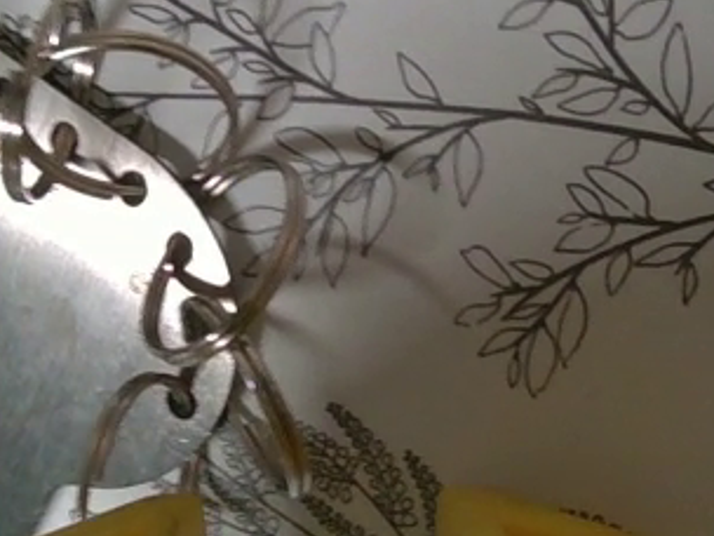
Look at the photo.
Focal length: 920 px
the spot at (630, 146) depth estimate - 8.4 centimetres.
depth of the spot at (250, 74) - 9.5 centimetres.
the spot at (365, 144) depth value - 9.2 centimetres.
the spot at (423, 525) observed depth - 9.9 centimetres.
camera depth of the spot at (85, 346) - 10.9 centimetres.
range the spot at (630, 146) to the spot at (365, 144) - 2.5 centimetres.
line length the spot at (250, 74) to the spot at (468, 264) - 3.0 centimetres.
